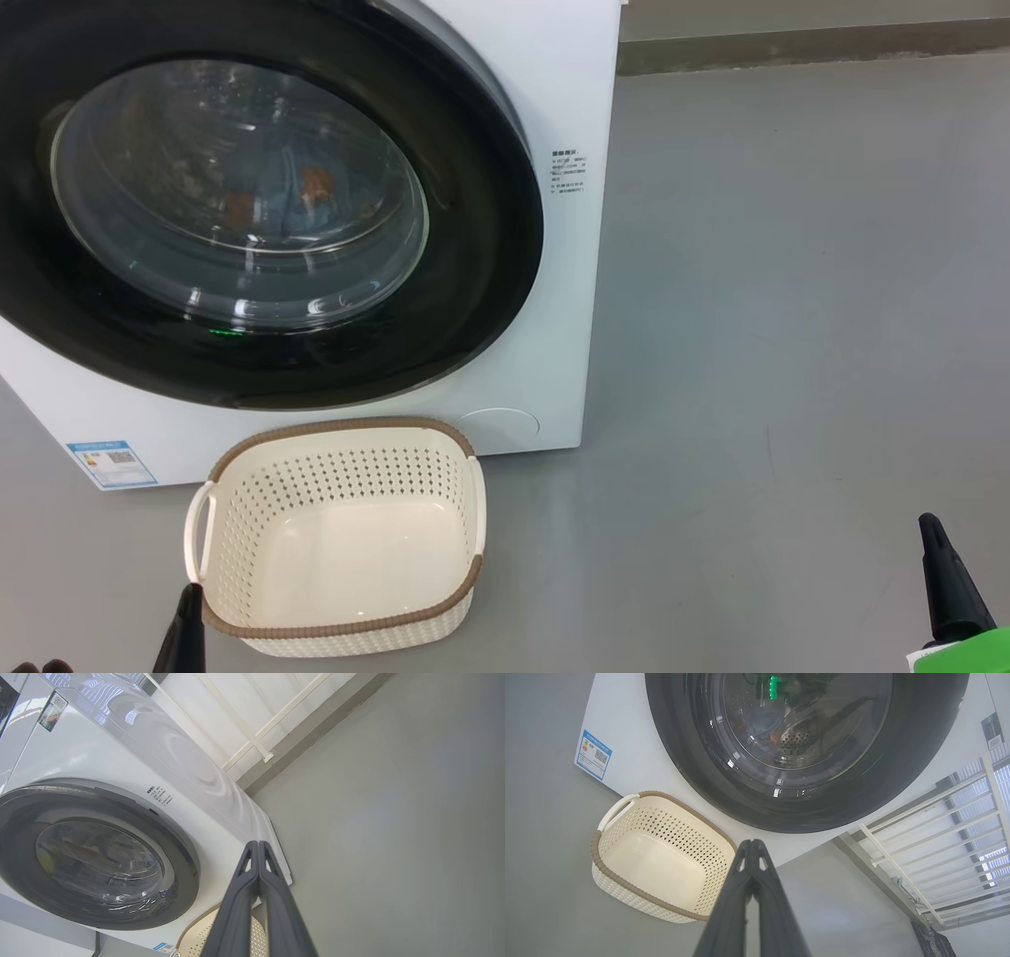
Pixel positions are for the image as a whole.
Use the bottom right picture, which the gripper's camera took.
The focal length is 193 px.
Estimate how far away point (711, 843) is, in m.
0.533
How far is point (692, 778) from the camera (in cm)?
39.7
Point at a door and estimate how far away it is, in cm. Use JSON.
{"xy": [919, 751], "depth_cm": 30.1}
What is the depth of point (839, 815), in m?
0.396
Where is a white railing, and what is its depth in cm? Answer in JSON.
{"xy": [950, 831], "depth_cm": 138.8}
